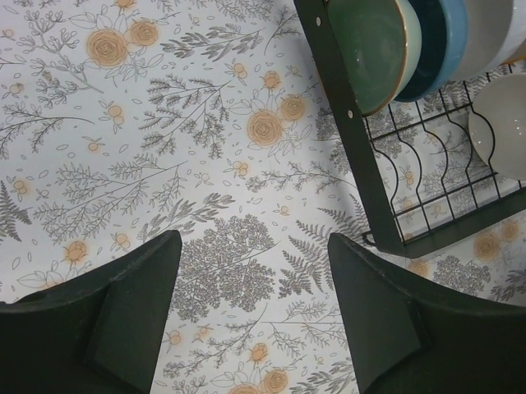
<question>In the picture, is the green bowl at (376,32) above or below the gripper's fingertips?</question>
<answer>Above.</answer>
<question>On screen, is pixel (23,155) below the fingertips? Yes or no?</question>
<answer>No.</answer>
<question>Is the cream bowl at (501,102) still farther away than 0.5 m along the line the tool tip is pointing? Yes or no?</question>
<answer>No.</answer>
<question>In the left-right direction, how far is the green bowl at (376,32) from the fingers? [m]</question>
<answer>0.109 m to the right.</answer>
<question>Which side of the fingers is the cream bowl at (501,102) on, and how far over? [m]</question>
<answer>0.275 m to the right.</answer>
